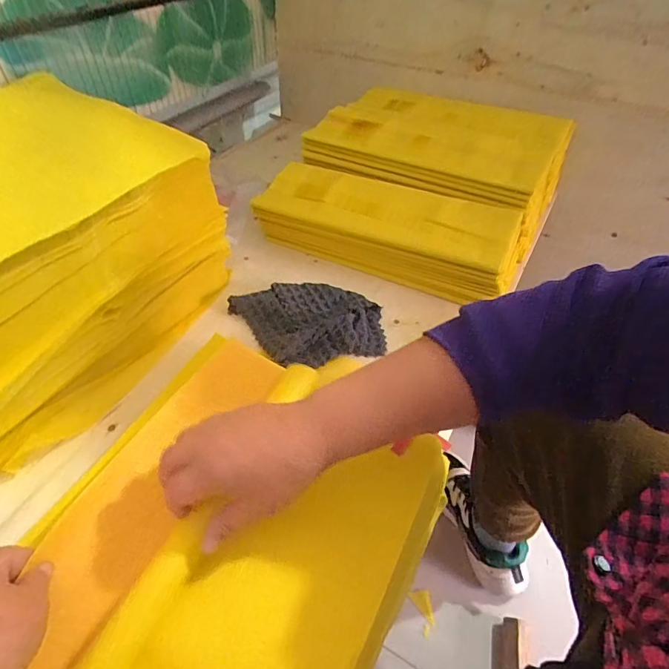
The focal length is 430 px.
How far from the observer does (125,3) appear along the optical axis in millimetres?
623

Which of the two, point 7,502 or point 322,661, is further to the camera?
point 7,502

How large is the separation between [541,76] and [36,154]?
76.9 cm

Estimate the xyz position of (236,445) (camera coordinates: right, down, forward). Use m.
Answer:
(-0.069, 0.078, 0.302)

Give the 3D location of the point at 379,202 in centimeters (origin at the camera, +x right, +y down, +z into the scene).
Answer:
(6.5, -19.0, 61.9)

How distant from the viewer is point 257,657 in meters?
0.29

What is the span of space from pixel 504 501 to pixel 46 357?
1.902 feet

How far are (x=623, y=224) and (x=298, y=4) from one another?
772 mm

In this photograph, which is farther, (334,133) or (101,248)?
(334,133)

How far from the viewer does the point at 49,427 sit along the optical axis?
0.44 metres

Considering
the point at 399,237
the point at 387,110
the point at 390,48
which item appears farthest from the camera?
the point at 390,48

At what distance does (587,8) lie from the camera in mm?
677

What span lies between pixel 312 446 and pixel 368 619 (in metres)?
0.14

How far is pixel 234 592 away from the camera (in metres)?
0.31

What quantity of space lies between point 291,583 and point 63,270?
0.33 m

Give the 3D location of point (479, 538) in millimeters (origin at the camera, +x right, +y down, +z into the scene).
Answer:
(237, 332, 700)

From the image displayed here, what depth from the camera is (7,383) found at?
36.9 cm

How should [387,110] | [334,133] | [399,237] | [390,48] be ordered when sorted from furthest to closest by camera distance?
[390,48]
[387,110]
[334,133]
[399,237]

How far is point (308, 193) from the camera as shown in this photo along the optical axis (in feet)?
2.09

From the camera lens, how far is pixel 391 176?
0.65 meters

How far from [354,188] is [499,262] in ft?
0.81

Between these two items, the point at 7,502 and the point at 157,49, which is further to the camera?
the point at 157,49

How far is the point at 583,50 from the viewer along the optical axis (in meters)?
0.70
